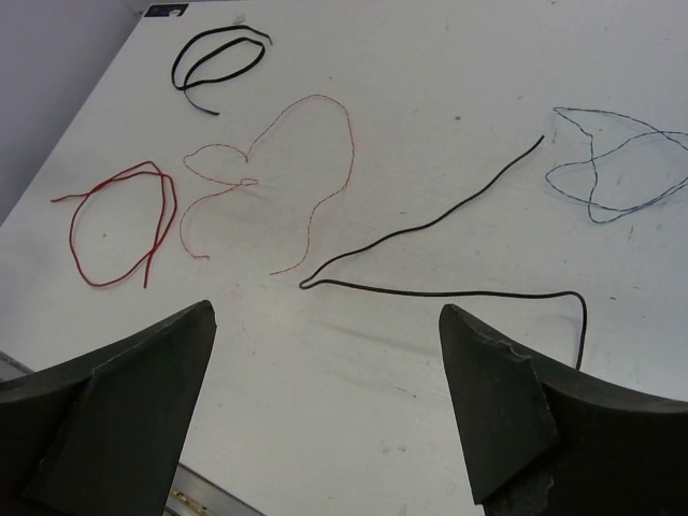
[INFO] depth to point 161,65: 76 cm
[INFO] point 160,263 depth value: 57 cm
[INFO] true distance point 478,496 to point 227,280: 46 cm
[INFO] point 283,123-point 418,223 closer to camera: point 418,223
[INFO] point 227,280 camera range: 53 cm
